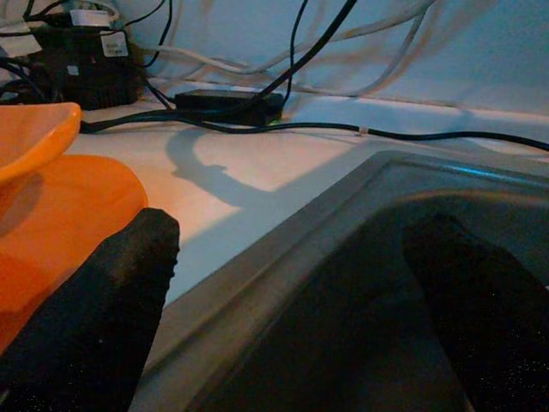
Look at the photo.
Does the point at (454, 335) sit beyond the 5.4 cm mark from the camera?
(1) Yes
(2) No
1
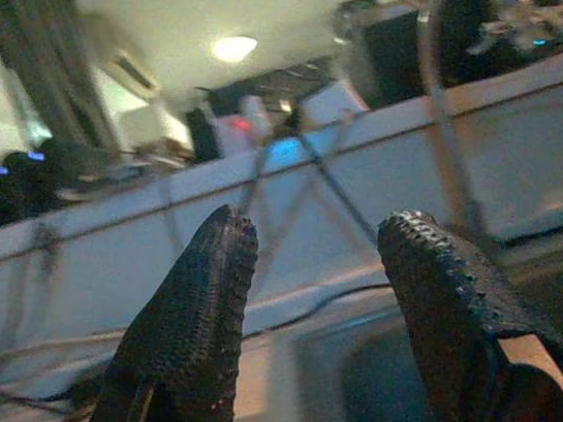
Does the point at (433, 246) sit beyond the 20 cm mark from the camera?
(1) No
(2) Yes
1
